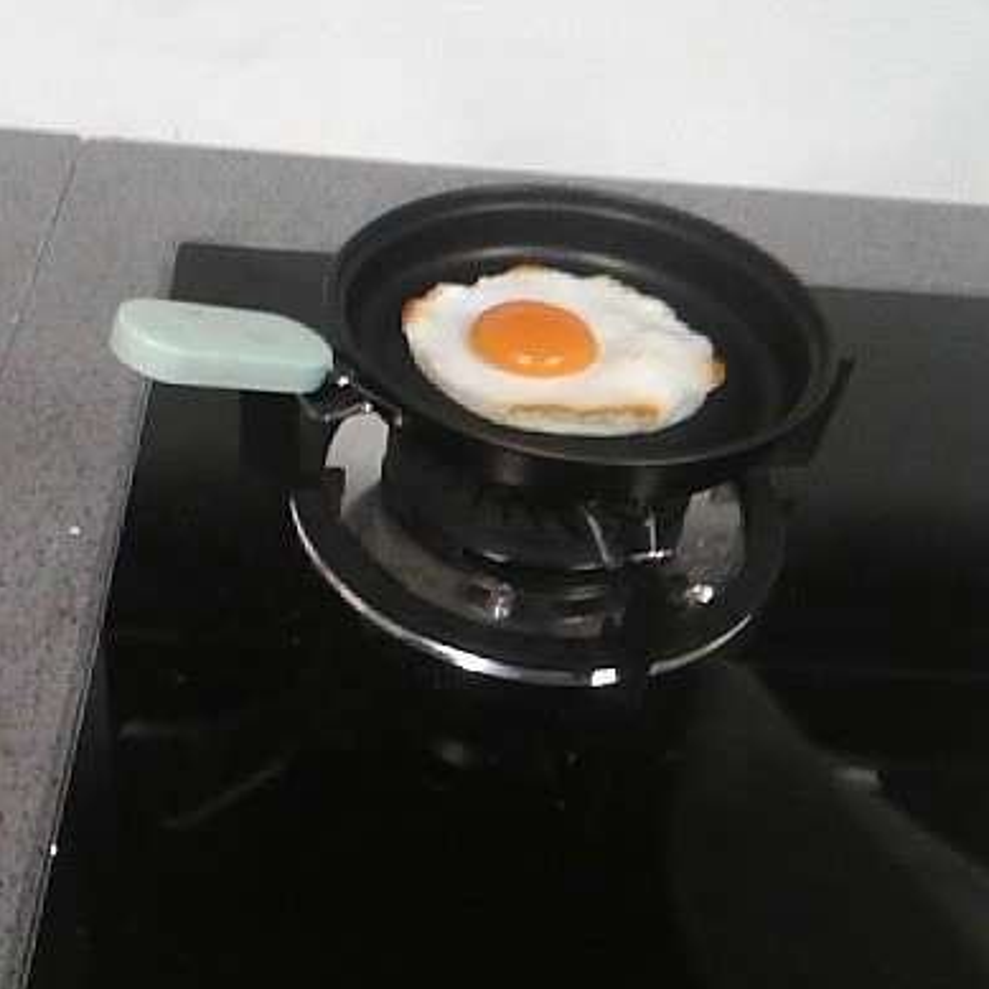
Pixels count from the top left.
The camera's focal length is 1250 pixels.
Question: From the camera's spot, on which side of the egg near [540, 349] should I tell someone to look for the pale green handle, left or right?
Answer: left

Question: To place a cup beside the egg near [540, 349] on the side away from the pale green handle, should it go left or right of the egg near [540, 349] in the image?
Answer: right

